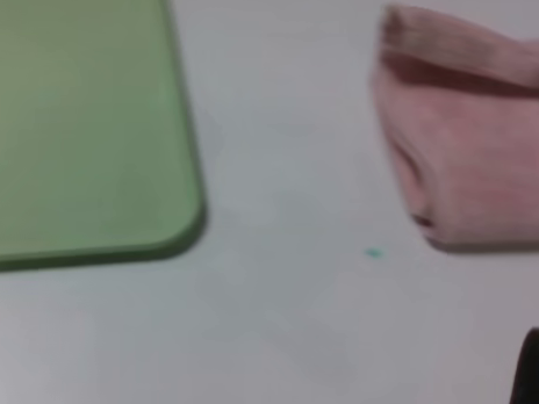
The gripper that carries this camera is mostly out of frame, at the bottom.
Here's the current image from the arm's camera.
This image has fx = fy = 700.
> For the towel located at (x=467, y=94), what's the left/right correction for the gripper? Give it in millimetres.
From here, 172 millimetres to the right.
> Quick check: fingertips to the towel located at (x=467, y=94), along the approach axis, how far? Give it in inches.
13.4 inches more.
